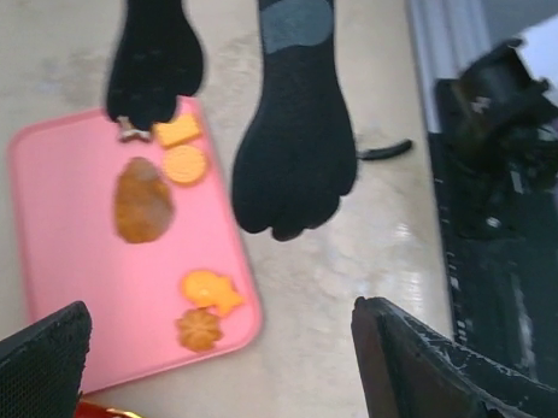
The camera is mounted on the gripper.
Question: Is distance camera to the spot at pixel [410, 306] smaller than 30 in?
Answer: yes

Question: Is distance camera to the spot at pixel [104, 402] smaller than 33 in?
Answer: yes

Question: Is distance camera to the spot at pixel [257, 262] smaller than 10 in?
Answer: no

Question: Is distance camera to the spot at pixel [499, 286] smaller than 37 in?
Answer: yes

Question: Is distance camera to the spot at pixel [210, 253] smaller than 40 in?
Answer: yes

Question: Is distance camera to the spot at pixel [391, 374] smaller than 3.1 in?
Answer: no

